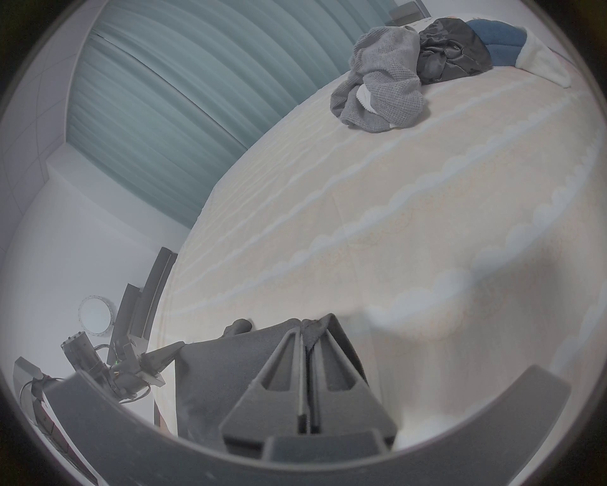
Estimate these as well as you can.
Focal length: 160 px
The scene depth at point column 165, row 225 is 189.5 centimetres.
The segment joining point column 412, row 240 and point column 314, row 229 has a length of 9.5 centimetres.
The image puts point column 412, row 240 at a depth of 10.0 centimetres.
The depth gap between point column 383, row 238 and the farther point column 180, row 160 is 122.7 centimetres.
